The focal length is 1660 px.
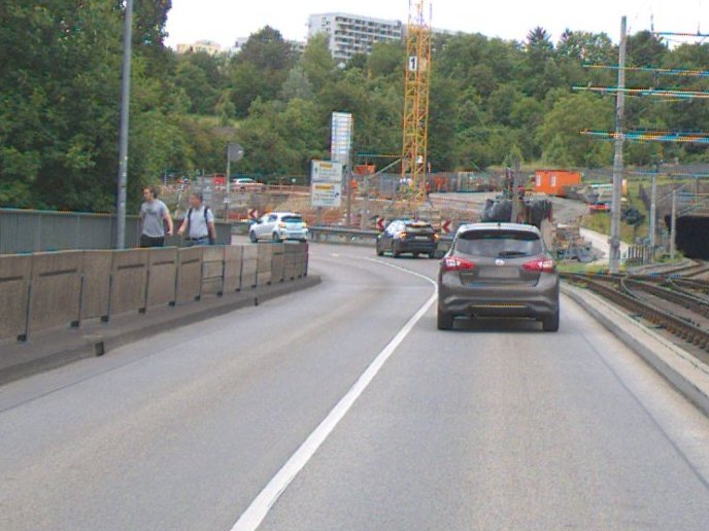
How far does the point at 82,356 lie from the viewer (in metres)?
17.6

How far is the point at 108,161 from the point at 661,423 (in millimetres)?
21514

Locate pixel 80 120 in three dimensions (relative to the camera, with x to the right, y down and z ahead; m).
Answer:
(-5.17, -2.64, 32.34)

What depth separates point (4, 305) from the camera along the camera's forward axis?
15866mm

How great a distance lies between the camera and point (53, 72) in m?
32.8

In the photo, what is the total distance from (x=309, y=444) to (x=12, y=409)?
300 centimetres

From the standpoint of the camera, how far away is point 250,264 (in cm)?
3164

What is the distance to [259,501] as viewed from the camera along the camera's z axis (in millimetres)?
8951

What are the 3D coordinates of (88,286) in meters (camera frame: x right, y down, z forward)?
(-2.96, 0.22, 19.11)

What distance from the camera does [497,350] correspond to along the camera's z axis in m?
19.9

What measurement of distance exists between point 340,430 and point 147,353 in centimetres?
694

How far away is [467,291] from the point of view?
75.4ft

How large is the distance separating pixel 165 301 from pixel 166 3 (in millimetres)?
28454

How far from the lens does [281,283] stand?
3680 centimetres

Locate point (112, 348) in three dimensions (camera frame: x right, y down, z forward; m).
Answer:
(-2.64, 0.87, 18.78)

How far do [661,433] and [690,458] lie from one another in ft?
4.61

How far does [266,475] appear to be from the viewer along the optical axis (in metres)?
9.87
